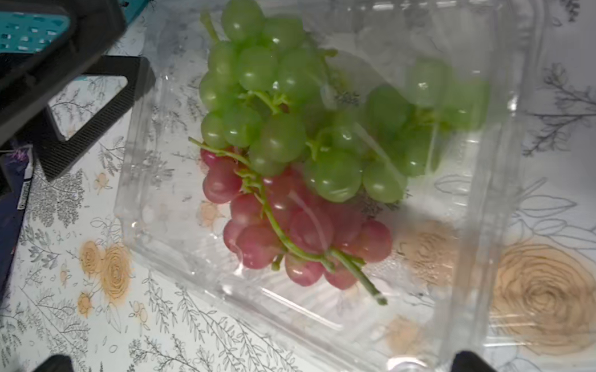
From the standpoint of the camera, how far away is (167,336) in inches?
10.87

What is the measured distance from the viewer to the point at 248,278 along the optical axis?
0.239 m

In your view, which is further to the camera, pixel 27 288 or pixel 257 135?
pixel 27 288

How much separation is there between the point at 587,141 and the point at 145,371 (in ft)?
0.980

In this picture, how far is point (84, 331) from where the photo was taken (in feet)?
1.099

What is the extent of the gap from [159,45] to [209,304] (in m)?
0.188

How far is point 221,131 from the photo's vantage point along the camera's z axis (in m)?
0.185

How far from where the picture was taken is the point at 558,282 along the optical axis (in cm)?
16.0

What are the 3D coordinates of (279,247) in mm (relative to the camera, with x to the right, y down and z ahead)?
(-9, 26, 177)

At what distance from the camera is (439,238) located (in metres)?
0.182

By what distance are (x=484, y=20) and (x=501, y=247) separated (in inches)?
3.57

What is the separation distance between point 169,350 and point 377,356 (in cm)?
15.7

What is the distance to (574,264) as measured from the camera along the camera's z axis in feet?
0.518

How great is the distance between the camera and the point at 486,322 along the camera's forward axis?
0.567ft

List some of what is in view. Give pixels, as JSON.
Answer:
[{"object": "clear clamshell container", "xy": [469, 285]}]

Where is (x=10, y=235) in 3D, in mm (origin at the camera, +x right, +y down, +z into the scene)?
(-328, 53, 406)

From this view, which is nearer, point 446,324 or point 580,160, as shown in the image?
point 580,160

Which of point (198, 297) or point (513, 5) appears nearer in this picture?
point (513, 5)
